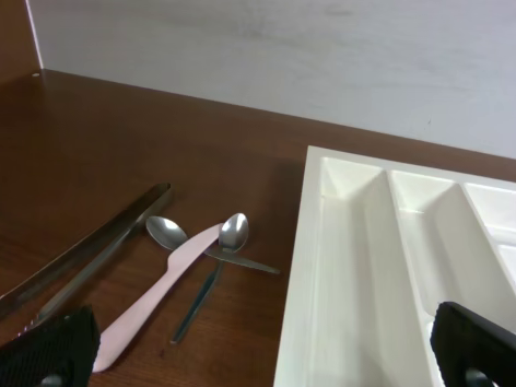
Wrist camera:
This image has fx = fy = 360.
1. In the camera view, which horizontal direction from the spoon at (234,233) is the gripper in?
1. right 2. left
1. right
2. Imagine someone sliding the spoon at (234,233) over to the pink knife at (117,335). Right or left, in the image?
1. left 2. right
1. left
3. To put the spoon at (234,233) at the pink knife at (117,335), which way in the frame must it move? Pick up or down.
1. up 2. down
2. down
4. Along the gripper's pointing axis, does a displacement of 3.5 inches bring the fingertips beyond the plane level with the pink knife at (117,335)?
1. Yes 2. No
2. No
